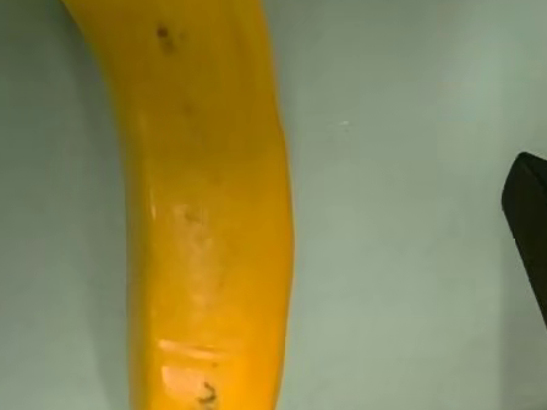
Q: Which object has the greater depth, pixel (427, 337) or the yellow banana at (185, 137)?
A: pixel (427, 337)
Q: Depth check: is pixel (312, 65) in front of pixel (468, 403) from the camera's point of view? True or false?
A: true
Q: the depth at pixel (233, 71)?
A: 5 in
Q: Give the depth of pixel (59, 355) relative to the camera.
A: 7 in
